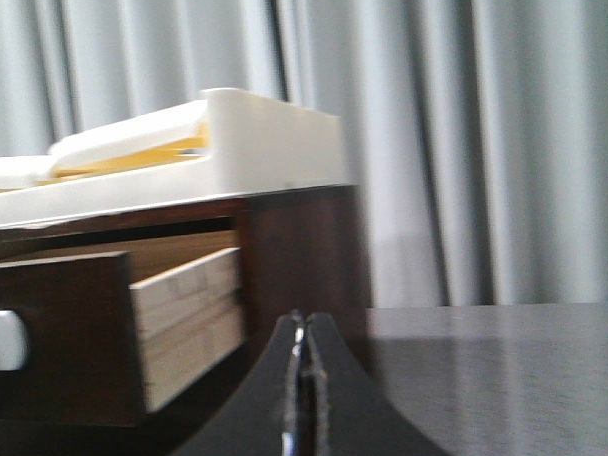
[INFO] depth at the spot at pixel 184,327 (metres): 0.262
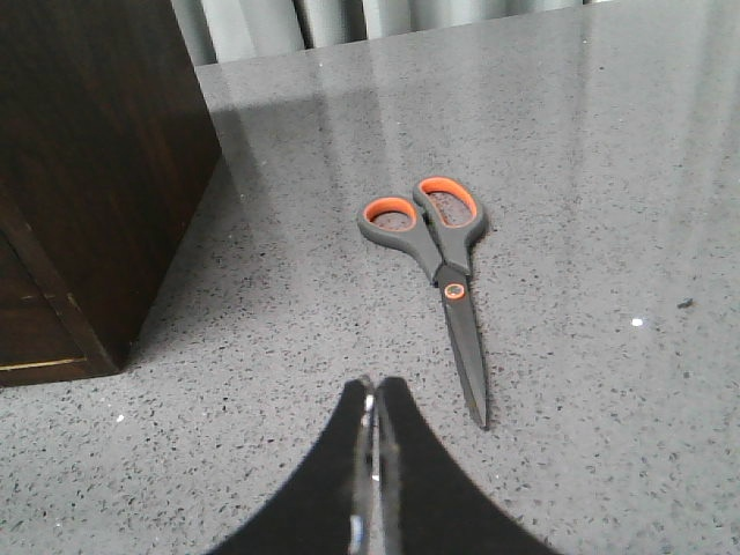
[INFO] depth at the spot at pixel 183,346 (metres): 0.313
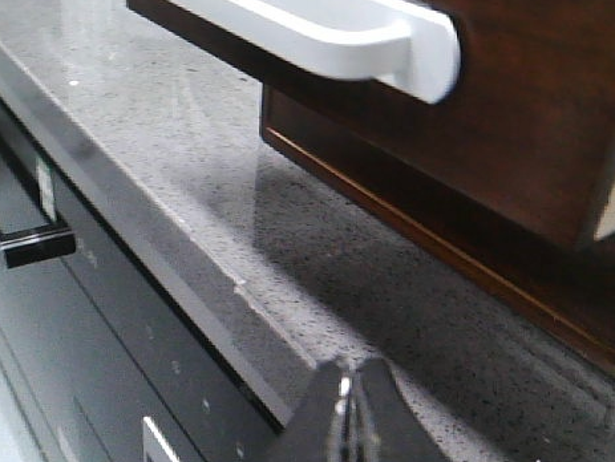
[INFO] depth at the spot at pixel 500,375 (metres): 0.314
